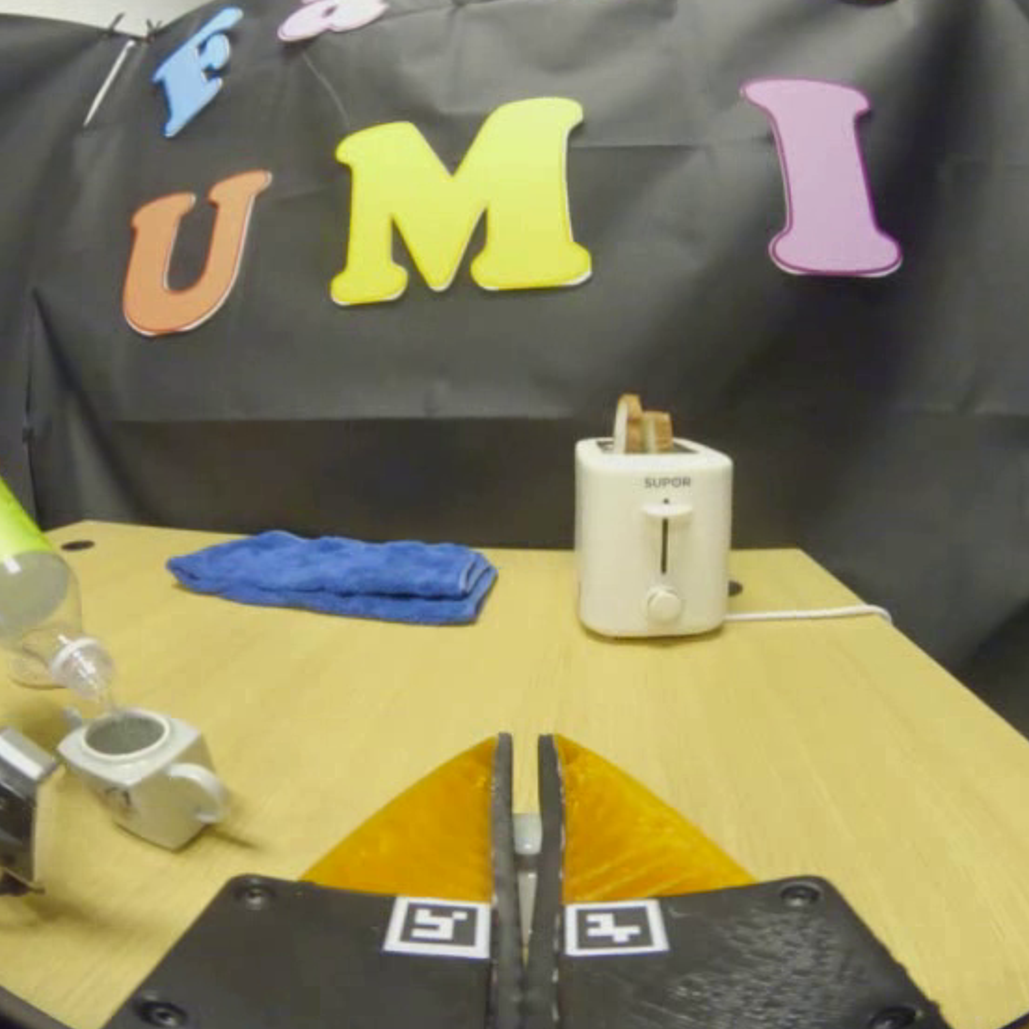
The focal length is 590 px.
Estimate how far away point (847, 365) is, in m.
0.583
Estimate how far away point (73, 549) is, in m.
0.659
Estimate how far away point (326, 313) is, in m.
0.725
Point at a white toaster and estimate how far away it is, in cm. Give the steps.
Pixel: (655, 495)
Endpoints: (575, 537), (730, 537)
Size in the image = 730 - 575 = 155 px
True size ≈ 12.3 cm
Distance = focal length · true size / size in the image = 590 · 12.3 / 155 = 46.8 cm
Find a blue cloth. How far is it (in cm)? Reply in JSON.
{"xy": [408, 583], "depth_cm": 54.3}
